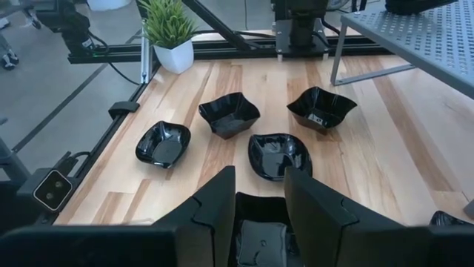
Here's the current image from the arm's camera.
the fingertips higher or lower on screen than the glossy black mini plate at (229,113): lower
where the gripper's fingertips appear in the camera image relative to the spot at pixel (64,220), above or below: above
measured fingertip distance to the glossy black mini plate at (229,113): 33.5 cm
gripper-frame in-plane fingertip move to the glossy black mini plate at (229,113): 2.5 cm left; 6.5 cm down
